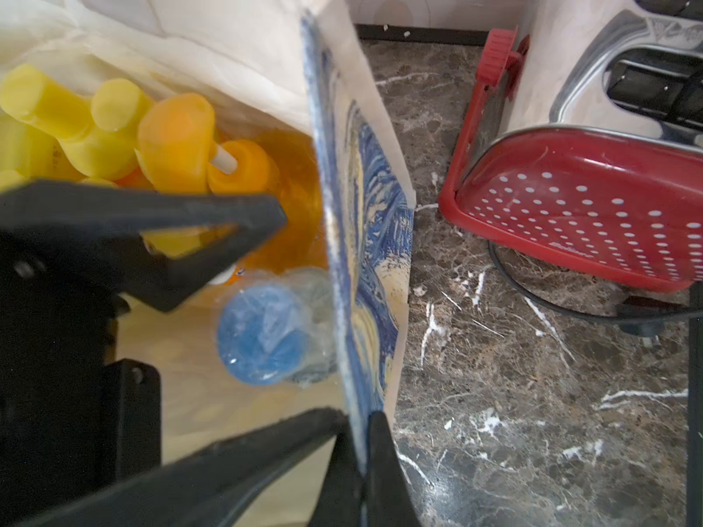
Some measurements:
distance camera to pixel [589, 104] (inches) = 6.8
viewer distance to pixel [422, 192] (inches) = 14.7
camera depth of pixel [132, 274] (inches) = 4.9
which farther pixel [556, 157] or pixel [533, 486] = pixel [533, 486]
lens-to-pixel [631, 231] distance (inches) = 8.5
